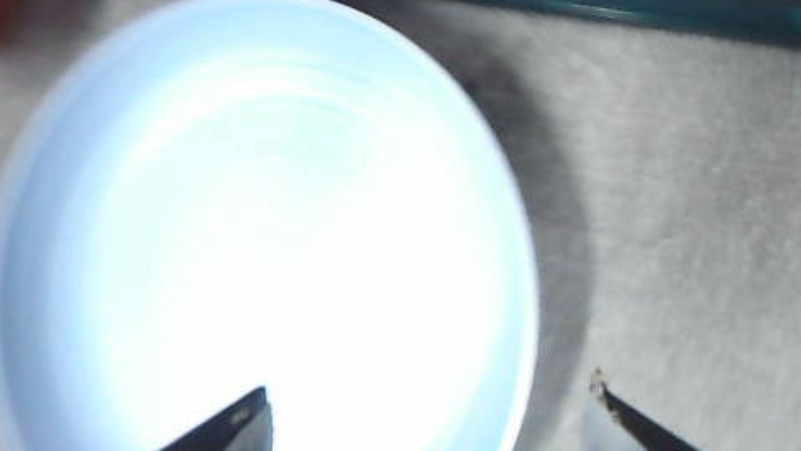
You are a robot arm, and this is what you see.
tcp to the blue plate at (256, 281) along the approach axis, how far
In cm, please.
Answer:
12.8
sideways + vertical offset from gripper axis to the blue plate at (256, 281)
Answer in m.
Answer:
0.060 left / 0.030 down
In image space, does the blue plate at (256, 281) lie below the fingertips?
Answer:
no
